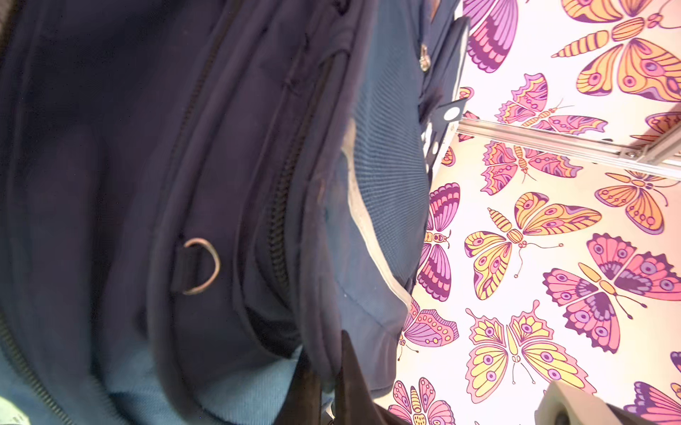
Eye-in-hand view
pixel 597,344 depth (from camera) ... 0.518 metres.
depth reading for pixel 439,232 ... 0.721 metres.
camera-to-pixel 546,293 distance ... 0.576 metres.
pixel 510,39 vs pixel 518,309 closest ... Pixel 510,39.
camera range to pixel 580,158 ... 0.617 metres.
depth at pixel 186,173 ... 0.067 metres.
